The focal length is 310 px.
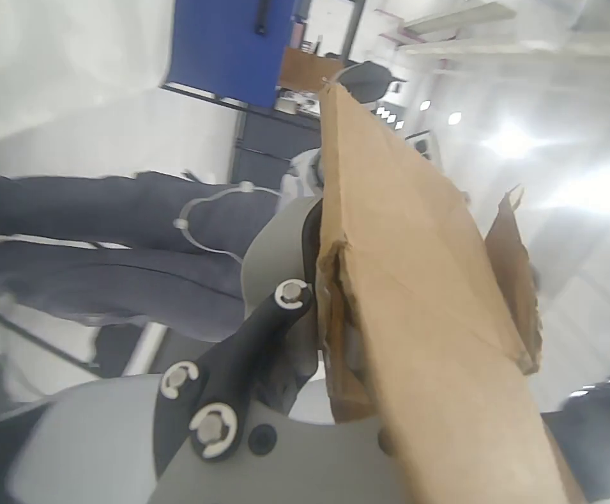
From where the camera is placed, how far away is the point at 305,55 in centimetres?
73.1

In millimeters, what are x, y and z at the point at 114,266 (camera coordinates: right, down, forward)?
(-469, 35, 783)

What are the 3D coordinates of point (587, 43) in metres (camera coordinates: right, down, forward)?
(4.443, -3.264, 3.950)

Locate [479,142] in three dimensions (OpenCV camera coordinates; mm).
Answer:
(3692, -2297, 6010)

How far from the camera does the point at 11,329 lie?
1.09 metres

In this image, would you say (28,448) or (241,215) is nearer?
(28,448)

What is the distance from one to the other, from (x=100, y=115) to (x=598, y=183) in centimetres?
611.6

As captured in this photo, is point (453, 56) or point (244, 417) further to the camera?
point (453, 56)

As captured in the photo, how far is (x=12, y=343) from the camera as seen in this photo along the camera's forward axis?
1.14m

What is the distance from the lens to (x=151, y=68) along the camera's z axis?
481 mm

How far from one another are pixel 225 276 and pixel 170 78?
446mm

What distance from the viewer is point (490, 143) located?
577.1 cm

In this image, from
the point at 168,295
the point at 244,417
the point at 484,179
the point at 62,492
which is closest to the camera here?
the point at 244,417

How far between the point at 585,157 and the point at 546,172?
613mm

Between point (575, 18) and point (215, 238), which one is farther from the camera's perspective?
point (575, 18)

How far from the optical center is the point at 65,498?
1.062 feet

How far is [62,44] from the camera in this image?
287 millimetres

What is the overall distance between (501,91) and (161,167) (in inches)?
260.16

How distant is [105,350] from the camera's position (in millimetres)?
1204

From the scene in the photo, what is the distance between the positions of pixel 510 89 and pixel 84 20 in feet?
24.20

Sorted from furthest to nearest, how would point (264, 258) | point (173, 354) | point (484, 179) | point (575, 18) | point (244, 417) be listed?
point (484, 179) → point (575, 18) → point (173, 354) → point (264, 258) → point (244, 417)

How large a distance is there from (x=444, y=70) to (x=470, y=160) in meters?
2.38

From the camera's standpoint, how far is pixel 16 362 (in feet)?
3.90
